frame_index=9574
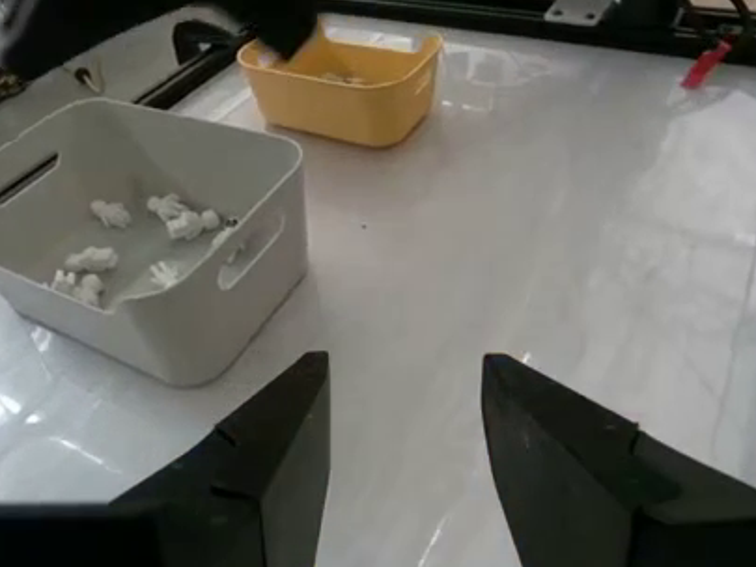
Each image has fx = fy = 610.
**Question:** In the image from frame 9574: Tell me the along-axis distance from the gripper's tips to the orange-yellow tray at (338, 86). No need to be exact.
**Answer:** Approx. 0.36 meters

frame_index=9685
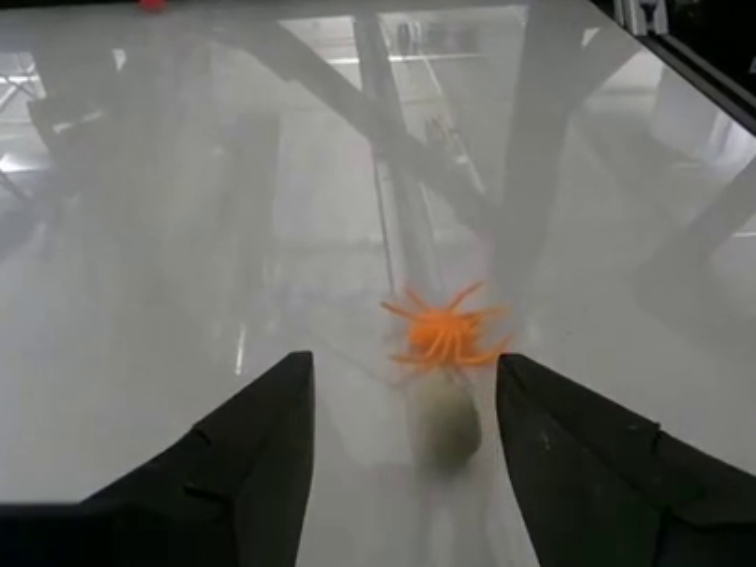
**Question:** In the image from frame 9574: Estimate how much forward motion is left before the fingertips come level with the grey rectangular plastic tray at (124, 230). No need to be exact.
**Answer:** Approx. 0.32 meters

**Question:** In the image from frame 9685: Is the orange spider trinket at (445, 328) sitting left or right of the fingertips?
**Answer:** Right

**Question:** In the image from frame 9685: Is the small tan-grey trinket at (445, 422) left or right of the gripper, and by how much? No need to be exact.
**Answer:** Right by 0.01 meters

